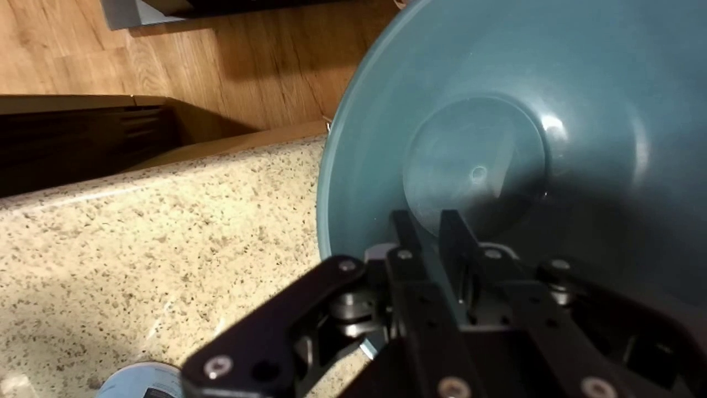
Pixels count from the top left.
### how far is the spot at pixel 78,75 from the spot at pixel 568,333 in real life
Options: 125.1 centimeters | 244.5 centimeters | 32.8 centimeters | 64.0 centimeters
125.1 centimeters

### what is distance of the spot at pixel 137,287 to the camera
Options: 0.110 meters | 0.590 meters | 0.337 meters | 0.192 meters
0.337 meters

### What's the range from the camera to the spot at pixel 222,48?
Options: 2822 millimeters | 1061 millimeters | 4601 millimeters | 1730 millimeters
1061 millimeters

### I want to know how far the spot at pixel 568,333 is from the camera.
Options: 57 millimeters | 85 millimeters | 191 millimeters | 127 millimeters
85 millimeters

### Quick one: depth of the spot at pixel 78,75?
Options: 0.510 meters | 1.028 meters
1.028 meters

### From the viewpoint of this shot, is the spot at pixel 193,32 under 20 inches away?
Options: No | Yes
No

